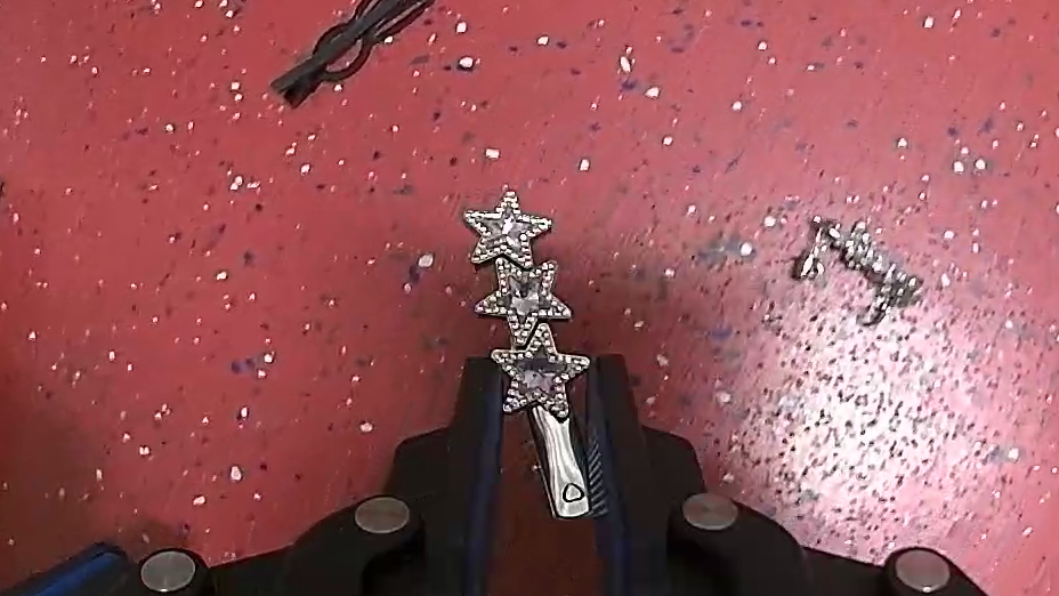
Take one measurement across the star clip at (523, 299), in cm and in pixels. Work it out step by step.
Real size ≈ 1.5 cm
Edge pixels: (500, 260), (538, 325)
Size in the image = sqrt((538 - 500)^2 + (325 - 260)^2) = 75 px
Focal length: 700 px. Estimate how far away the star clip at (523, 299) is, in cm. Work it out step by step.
Depth = focal length * real size / size in the image = 700 * 1.5 / 75 = 14.0 cm
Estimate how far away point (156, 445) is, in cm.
19.0
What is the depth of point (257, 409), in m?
0.185
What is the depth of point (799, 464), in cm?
15.2
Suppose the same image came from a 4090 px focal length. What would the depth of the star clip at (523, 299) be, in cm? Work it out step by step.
Depth = focal length * real size / size in the image = 4090 * 1.5 / 75 = 81.8 cm
